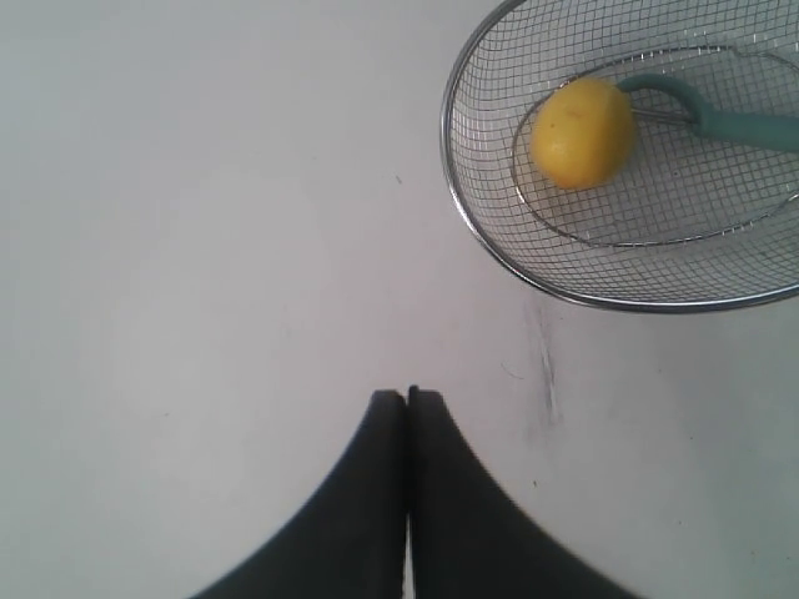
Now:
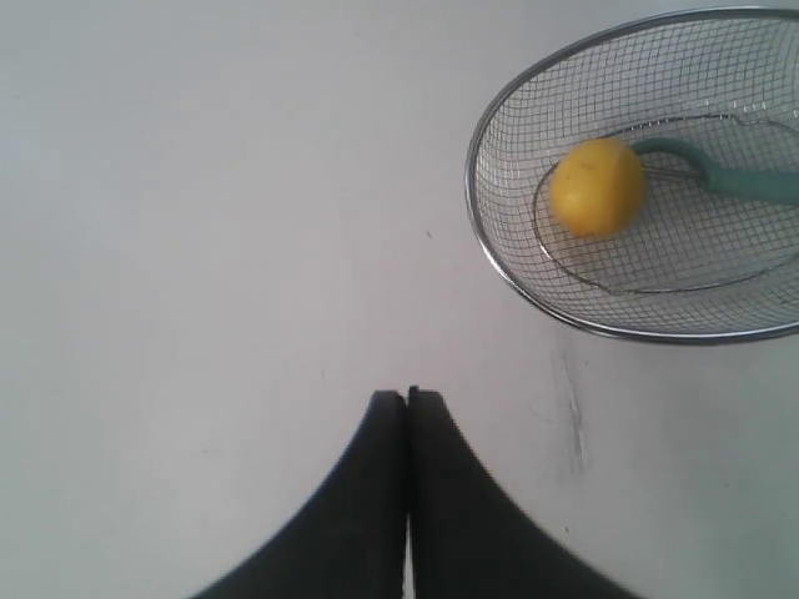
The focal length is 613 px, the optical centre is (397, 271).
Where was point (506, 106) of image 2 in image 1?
[486, 40]
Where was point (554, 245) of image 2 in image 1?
[534, 194]
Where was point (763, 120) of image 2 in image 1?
[762, 52]
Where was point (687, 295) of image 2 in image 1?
[668, 248]
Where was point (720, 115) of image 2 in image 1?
[718, 46]
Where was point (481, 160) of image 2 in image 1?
[457, 104]
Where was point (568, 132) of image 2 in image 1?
[553, 66]
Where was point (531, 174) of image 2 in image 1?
[511, 113]
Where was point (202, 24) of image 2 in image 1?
out of view
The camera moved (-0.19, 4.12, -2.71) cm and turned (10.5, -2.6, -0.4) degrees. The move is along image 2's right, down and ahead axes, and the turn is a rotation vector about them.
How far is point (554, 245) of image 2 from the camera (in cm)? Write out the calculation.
Same point in image 1: (534, 194)
Lens distortion: small
Without the rotation = (534, 194) rotated by (-10.5, 2.6, 0.4) degrees = (563, 308)
Parallax in y = 308 - 245 = 63 px
Pixels from centre = 308 - 271 = 37 px
Depth = (focal length · move down - pixels from centre · move ahead) / parallax = (613 · 4.12 - 37 · (-2.71)) / 63 = (2525.56 - (-100.27)) / 63 = 2625.83 / 63 = 41.7 cm
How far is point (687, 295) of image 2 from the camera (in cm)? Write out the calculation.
Same point in image 1: (668, 248)
Lens distortion: small
Without the rotation = (668, 248) rotated by (-10.5, 2.6, 0.4) degrees = (705, 364)
Parallax in y = 364 - 295 = 69 px
Pixels from centre = 364 - 271 = 93 px
Depth = (focal length · move down - pixels from centre · move ahead) / parallax = (613 · 4.12 - 93 · (-2.71)) / 69 = (2525.56 - (-252.03)) / 69 = 2777.59 / 69 = 40.3 cm
